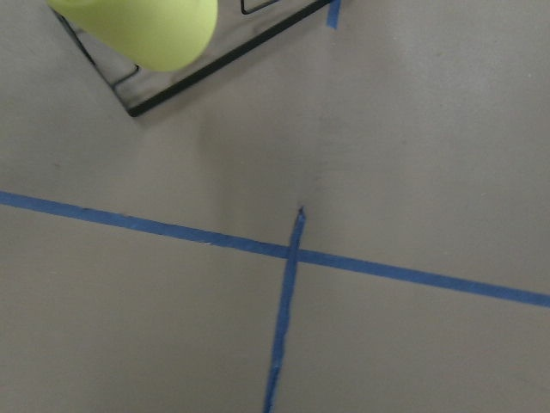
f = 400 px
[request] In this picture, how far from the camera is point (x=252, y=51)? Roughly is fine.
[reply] 35 centimetres
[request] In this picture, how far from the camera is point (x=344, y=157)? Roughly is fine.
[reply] 34 centimetres
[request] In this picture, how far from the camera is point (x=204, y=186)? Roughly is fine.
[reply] 32 centimetres
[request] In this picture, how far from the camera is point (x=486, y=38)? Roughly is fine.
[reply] 37 centimetres
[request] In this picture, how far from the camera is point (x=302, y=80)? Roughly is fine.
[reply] 35 centimetres
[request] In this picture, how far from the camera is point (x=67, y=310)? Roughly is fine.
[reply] 30 centimetres
